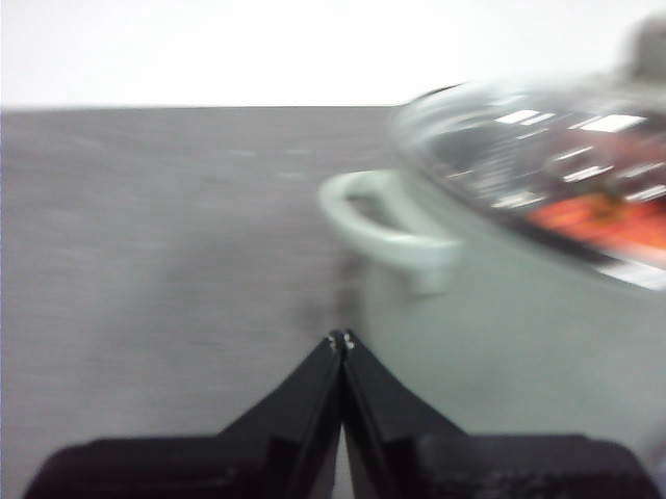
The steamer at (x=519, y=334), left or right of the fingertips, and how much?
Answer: Right 67 millimeters
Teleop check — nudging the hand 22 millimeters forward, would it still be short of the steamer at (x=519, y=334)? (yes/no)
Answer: Yes
